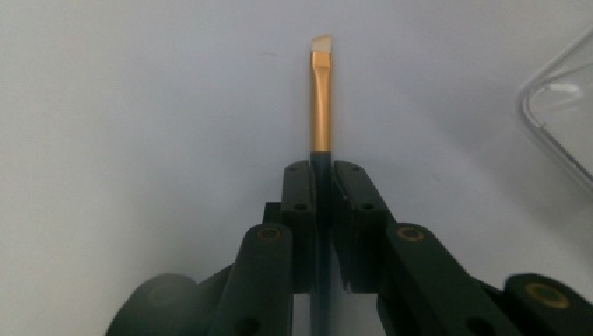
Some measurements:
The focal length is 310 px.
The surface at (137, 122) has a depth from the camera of 4.5 inches.
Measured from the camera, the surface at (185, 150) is 4.4 inches away.
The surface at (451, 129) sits 4.2 inches from the camera.
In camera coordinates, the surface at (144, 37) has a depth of 4.5 inches.
